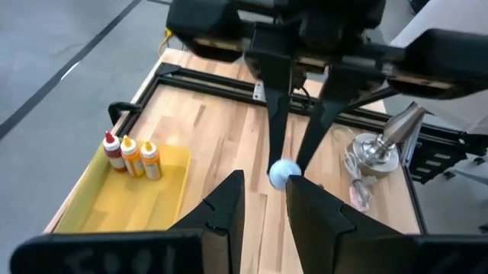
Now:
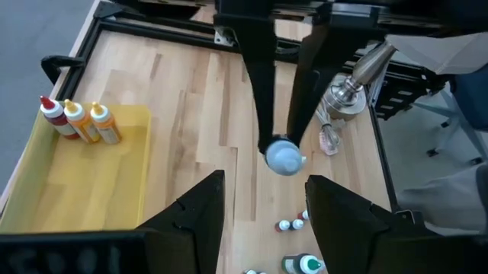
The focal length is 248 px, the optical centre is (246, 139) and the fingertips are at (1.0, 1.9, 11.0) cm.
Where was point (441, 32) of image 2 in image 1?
[452, 92]
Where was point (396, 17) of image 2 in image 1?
[400, 72]
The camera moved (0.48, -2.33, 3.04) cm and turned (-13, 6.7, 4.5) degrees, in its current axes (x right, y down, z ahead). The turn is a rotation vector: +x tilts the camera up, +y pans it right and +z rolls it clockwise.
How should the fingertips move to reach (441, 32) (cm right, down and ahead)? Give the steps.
Match in image 1: (452, 92)
Lens distortion: small
Without the rotation = (452, 92) rotated by (13, -6.7, -4.5) degrees = (414, 22)
Shift in x = 414 - 441 = -27 px
Pixels from centre = 414 - 246 = 168 px
Depth = (focal length * move right - pixels from centre * move ahead) / shift = (248 * 0.48 - 168 * 3.04) / (-27) = (119.04 - 510.72) / (-27) = -391.68 / (-27) = 14.5 cm
Right of the camera ≈ 11.6 cm
Down from the camera ≈ -6.4 cm
Offset = (right, down, depth) - fingertips = (11.6, -6.4, 14.5) - (1.0, 1.9, 11.0) = (10.6, -8.3, 3.5) cm
Between the fingers? no
